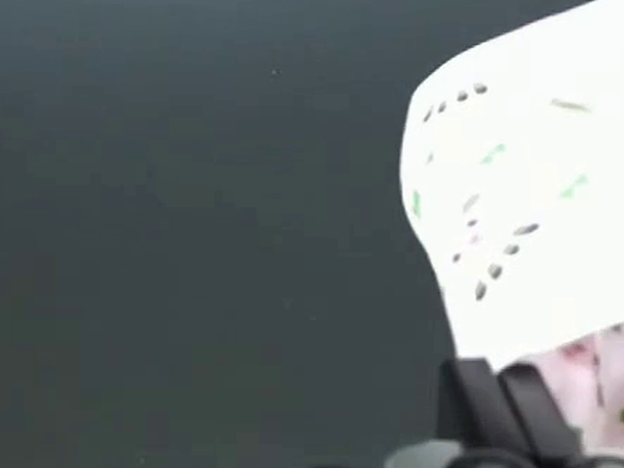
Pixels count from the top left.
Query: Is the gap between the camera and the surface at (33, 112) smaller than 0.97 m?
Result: Yes
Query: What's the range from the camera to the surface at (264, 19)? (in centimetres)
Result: Approximately 58.1 cm
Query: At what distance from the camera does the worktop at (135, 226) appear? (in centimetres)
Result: Approximately 65.4 cm
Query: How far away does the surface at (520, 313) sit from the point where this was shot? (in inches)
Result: Approximately 6.4 in
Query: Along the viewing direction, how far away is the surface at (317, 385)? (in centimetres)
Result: Approximately 62.9 cm
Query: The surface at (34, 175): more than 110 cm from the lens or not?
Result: No
